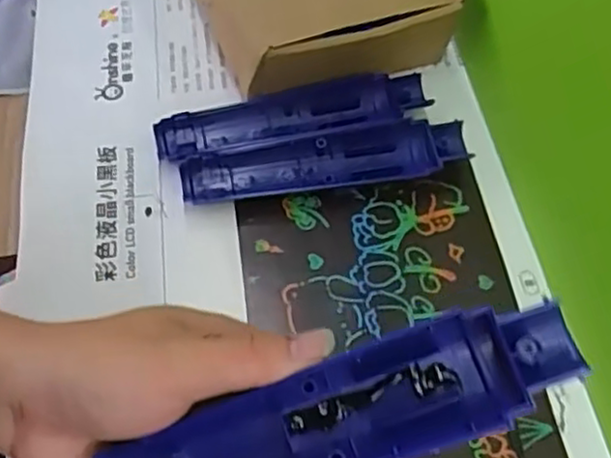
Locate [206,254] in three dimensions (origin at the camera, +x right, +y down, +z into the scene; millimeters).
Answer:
(-59, 15, 411)

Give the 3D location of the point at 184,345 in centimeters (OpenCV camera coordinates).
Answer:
(-4.2, 4.0, 23.9)

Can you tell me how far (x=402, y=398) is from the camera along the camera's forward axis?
0.831 ft

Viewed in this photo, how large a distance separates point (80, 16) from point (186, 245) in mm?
190

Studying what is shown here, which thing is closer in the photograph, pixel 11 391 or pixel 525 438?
pixel 11 391

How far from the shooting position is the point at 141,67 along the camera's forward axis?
462 millimetres

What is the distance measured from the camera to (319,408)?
25.4cm

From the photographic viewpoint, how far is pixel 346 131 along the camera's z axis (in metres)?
0.419

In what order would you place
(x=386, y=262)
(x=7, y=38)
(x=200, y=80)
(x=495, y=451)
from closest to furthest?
(x=495, y=451) → (x=386, y=262) → (x=200, y=80) → (x=7, y=38)

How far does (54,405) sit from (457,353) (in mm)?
140

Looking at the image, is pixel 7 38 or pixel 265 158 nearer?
pixel 265 158

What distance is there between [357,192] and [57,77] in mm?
214

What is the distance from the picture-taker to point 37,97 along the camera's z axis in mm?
452

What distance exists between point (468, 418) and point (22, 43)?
557mm

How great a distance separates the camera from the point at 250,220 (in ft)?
1.342

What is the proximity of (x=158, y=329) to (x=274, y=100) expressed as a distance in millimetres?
217

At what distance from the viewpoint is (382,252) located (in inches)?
15.86

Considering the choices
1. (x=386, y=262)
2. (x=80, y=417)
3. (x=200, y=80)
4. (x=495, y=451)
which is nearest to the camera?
(x=80, y=417)

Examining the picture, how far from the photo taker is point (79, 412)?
236mm

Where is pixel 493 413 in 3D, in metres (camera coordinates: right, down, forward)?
(0.059, 0.058, 0.234)

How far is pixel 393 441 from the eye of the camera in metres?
0.241

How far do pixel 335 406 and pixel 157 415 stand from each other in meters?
0.063

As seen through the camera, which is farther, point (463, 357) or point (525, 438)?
point (525, 438)
